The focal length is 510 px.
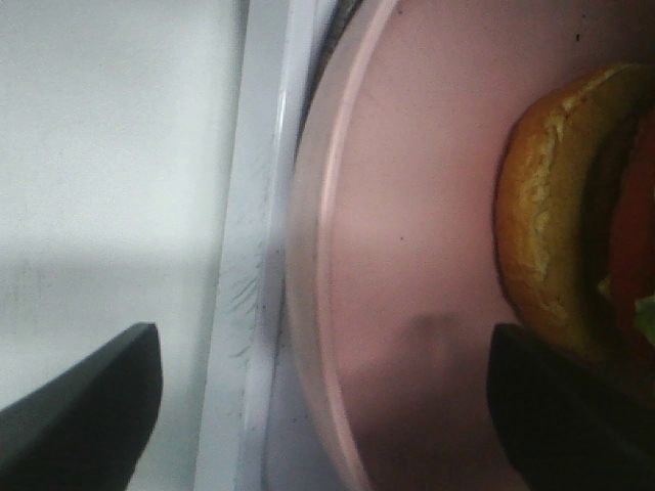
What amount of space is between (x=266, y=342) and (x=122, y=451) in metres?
0.05

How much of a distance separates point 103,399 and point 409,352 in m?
0.10

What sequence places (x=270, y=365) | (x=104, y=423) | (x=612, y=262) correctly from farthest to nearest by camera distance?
(x=612, y=262)
(x=270, y=365)
(x=104, y=423)

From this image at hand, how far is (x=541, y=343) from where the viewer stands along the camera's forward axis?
10.8 centimetres

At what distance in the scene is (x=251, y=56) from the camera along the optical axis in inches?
5.94

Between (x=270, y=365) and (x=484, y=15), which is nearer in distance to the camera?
(x=270, y=365)

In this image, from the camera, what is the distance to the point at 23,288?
0.492 feet

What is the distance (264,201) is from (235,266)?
0.02 m

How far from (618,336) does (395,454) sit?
99 mm

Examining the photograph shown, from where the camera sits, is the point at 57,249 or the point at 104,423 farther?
the point at 57,249

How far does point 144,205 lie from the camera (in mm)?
167

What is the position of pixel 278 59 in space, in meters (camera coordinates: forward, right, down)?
(0.138, -0.013, -0.045)

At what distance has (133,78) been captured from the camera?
162 millimetres

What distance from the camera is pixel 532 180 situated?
0.576 feet

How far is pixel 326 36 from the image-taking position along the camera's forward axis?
0.14m

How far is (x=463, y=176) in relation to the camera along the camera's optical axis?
0.18m

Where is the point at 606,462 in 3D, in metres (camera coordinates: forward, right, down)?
(0.078, 0.042, 0.036)
